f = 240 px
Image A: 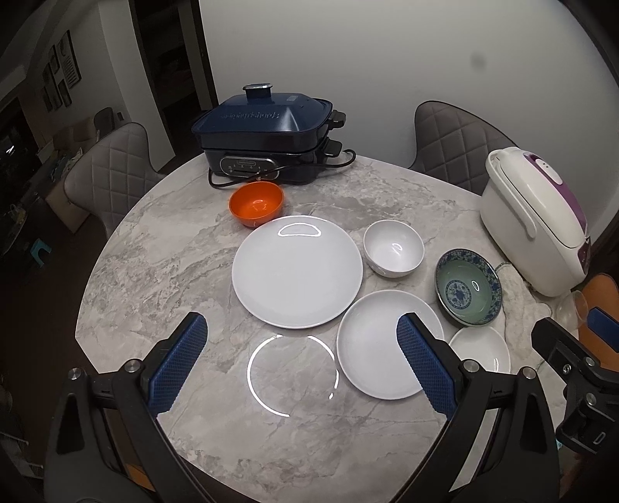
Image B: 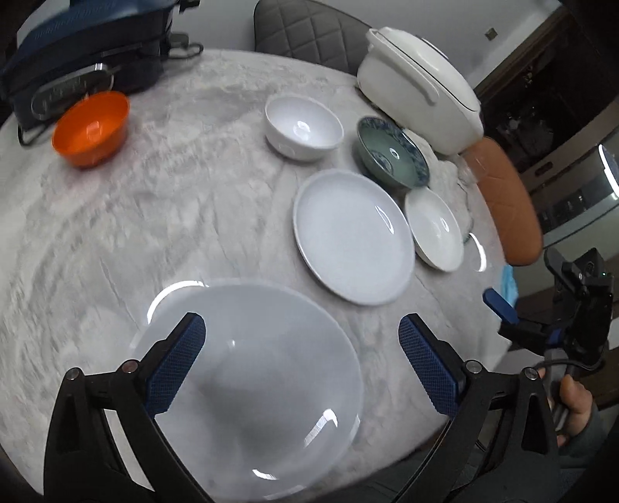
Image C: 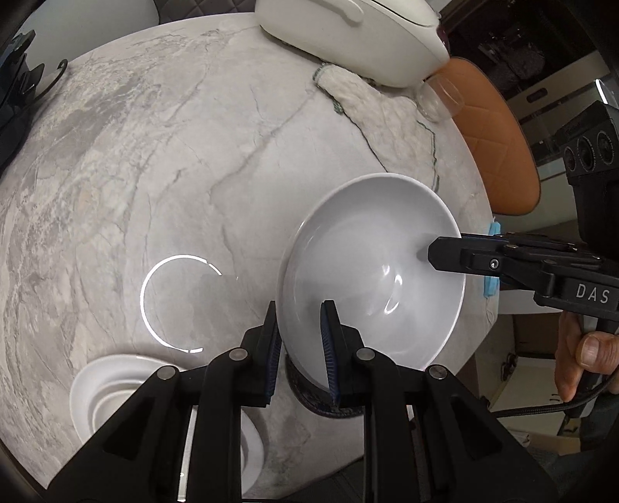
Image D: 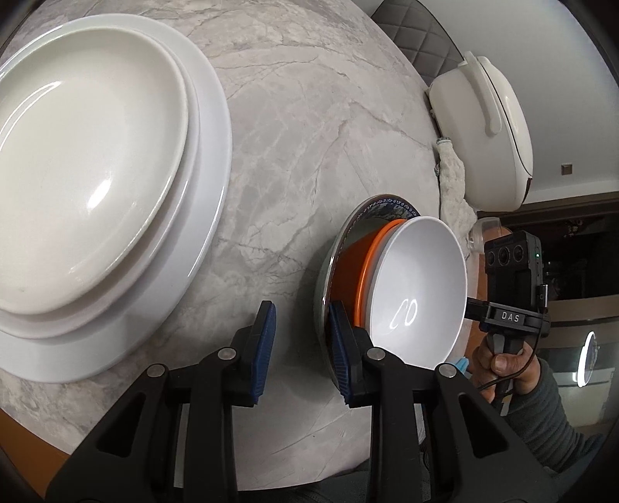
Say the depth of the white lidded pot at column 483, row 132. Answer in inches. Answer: 11.3 in
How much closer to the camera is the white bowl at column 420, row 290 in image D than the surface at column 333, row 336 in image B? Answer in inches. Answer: 2.0 in
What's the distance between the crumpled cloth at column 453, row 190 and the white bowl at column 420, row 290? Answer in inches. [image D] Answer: 9.8 in
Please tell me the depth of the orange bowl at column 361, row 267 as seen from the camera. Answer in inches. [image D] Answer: 4.7 in
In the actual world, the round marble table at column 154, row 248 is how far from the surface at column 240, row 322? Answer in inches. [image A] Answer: 10.7 in
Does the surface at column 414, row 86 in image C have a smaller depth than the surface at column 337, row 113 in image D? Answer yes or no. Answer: no
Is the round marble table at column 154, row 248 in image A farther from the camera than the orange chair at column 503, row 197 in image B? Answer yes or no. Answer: no
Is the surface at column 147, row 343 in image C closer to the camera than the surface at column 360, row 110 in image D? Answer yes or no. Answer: yes
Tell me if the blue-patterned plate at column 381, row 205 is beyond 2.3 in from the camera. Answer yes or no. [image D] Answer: yes
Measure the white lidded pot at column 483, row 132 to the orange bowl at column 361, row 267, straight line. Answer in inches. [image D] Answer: 15.4 in
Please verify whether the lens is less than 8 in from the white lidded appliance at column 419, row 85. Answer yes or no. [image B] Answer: no
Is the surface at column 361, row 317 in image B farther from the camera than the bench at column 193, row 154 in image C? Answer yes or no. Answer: yes
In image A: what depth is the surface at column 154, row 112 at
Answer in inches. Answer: 61.6 in
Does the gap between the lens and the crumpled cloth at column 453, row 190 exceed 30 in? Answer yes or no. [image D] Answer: no
